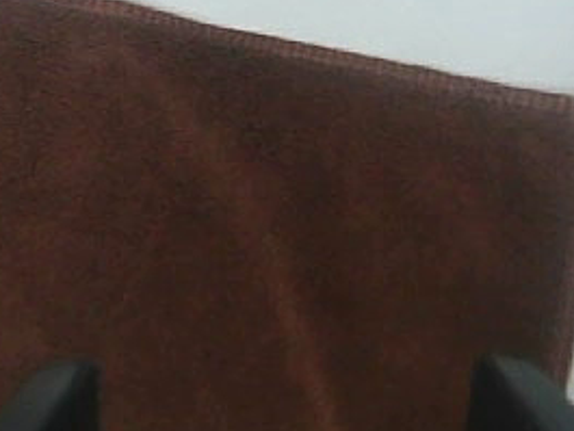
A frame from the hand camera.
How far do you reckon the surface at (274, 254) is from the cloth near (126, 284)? About 3.6 cm.
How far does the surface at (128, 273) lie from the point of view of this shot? About 25.6 cm.
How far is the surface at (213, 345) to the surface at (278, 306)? About 1.8 cm.
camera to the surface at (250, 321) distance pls About 24.9 cm.
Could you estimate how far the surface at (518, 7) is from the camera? About 23.7 cm.
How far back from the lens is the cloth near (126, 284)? About 25.6 cm.
